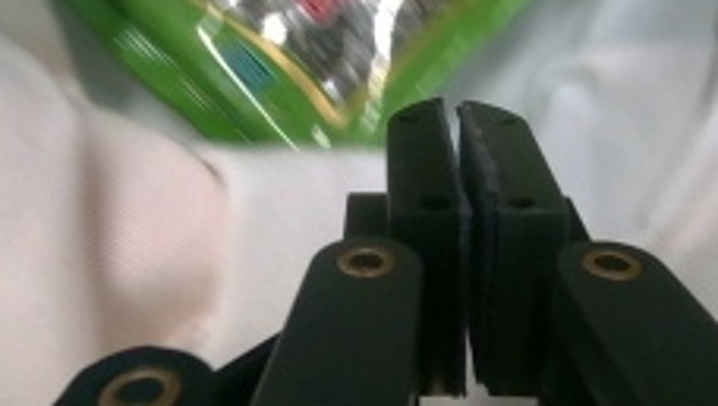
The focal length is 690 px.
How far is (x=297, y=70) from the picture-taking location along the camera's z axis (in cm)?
16.5

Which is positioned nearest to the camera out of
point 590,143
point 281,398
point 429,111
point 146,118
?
point 281,398

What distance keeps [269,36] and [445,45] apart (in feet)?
0.143

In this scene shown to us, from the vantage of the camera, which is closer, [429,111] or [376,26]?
[429,111]

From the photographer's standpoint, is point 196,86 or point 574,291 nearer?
point 574,291

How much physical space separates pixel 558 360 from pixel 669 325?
0.016 metres

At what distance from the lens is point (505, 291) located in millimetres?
82

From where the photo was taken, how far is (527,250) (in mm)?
81

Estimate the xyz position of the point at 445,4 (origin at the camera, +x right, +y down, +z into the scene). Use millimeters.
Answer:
(22, -51, 171)

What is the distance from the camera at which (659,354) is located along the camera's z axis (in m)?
0.061

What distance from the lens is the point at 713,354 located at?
0.061 meters

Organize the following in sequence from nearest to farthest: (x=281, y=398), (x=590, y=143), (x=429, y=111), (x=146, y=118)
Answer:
(x=281, y=398)
(x=429, y=111)
(x=590, y=143)
(x=146, y=118)

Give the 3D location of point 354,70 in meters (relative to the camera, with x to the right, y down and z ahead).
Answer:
(-0.001, -0.032, 0.166)

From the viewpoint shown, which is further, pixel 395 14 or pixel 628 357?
pixel 395 14

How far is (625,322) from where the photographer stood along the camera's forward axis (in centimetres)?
6.5

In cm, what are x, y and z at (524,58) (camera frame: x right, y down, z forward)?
(4.7, -4.1, 18.9)

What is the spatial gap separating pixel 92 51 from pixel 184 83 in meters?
0.028

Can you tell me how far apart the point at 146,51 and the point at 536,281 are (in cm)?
12.2

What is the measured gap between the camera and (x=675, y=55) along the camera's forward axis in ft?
0.522

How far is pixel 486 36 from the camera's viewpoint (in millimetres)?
169

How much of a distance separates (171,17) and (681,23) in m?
0.131

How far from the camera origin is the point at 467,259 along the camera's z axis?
3.40 inches
